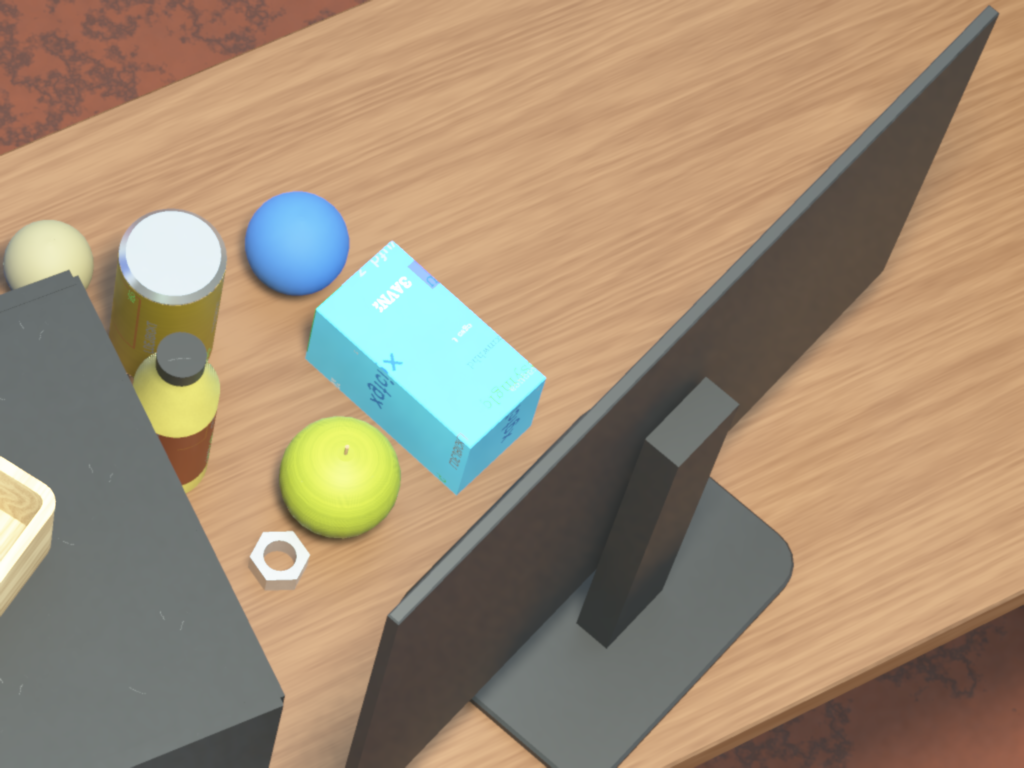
Q1. What distance separates the monitor seen at (617,497) from the camera? Round it. Spell it out.
A1. Two hundred sixty-three centimetres

Q2. Estimate the distance from the camera to the point at (717,765). Round it. Spell it out.
A2. Three hundred forty-five centimetres

Q3. Let me know the depth of the bottle seen at (181,403). Round it. Spell it out.
A3. Two hundred seventy-one centimetres

